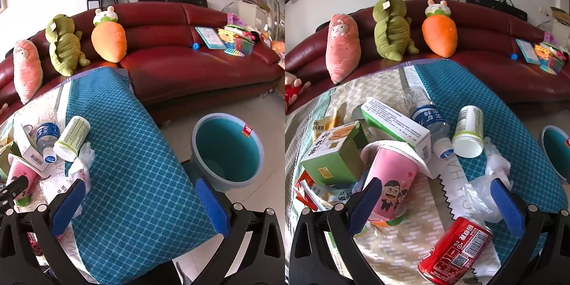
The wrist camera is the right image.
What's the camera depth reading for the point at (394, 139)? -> 19.6 cm
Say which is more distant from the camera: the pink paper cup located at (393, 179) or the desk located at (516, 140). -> the desk
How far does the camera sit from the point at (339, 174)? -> 16.7 cm
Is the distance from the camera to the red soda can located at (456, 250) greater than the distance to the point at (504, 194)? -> yep
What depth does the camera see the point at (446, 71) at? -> 43.3 cm
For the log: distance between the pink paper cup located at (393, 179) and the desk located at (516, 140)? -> 25.6 cm
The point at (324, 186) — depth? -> 16.7 cm
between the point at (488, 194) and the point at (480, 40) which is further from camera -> the point at (480, 40)
